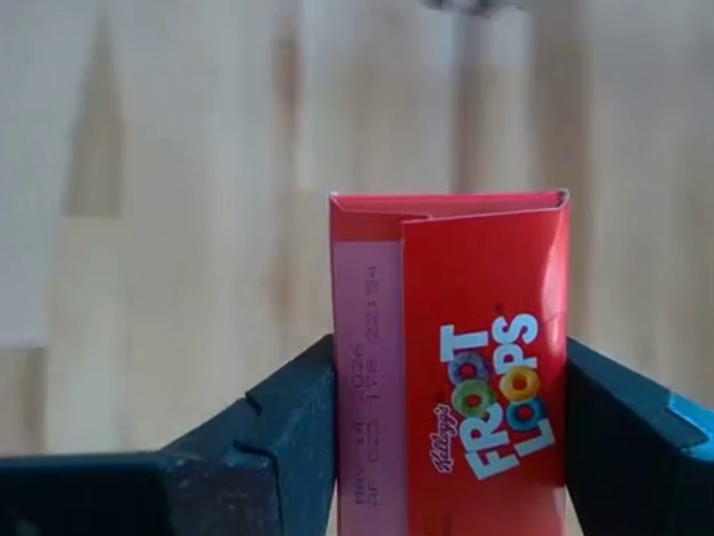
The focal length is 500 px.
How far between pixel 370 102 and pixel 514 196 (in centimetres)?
21.8

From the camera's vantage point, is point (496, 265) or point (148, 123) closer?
point (496, 265)

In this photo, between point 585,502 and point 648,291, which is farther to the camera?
point 648,291

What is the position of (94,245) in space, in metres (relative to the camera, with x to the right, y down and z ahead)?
(-0.140, -0.012, 0.280)

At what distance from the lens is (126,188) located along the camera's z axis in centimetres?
28.1

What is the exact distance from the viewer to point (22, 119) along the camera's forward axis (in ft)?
0.92

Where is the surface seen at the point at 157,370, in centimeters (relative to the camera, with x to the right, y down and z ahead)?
(-10.8, 5.6, 28.2)

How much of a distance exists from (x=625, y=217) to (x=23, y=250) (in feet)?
1.11

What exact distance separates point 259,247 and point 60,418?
0.457 feet

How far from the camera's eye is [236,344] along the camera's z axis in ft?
0.93

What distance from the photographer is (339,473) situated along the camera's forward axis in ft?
0.29

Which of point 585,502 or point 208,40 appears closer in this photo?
point 585,502

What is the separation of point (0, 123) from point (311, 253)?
0.576ft

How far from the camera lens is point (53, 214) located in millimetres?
280

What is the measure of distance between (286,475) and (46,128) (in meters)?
0.28

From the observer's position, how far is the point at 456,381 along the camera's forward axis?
0.08m

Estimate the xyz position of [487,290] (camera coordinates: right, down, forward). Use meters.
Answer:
(0.022, 0.004, 0.082)

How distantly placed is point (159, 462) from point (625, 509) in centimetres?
6.4

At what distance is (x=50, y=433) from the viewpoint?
0.28m

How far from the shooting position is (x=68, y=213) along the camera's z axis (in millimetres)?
280

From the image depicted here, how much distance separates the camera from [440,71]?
0.934 ft
